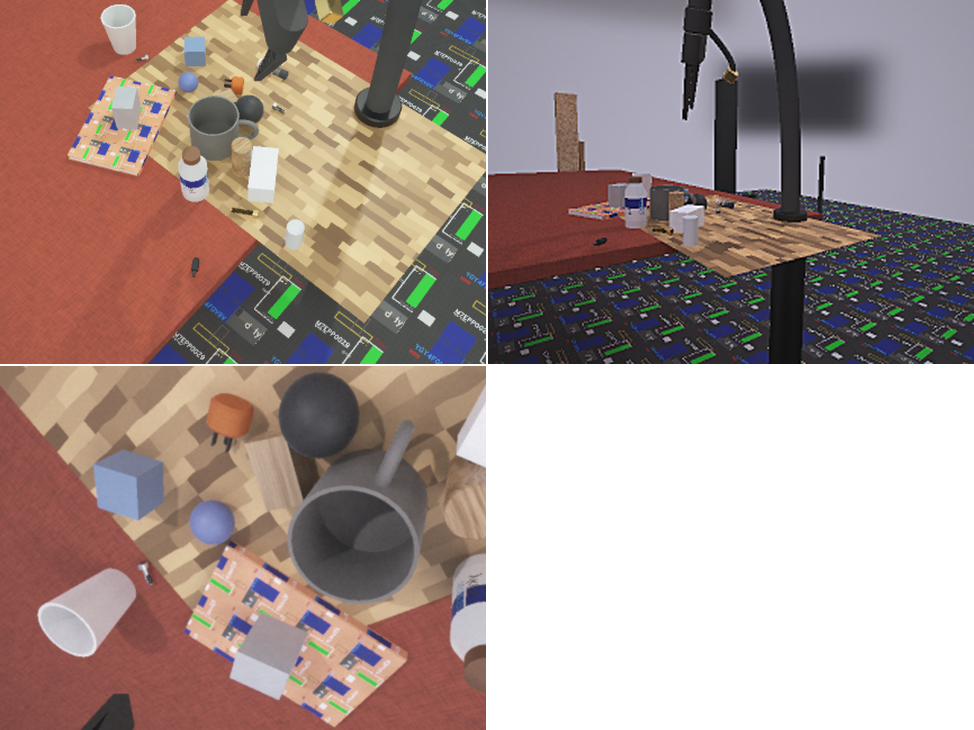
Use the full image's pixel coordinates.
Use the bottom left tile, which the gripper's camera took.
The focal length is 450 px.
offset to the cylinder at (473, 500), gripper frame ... right: 9.6 centimetres, then up: 1.1 centimetres, then forward: 16.6 centimetres
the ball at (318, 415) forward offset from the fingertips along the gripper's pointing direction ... 21.2 centimetres
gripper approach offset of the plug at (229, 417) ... 25.7 centimetres
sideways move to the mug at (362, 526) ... right: 4.7 centimetres
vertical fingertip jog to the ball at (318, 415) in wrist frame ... up: 5.4 centimetres
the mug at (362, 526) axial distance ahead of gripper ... 26.7 centimetres
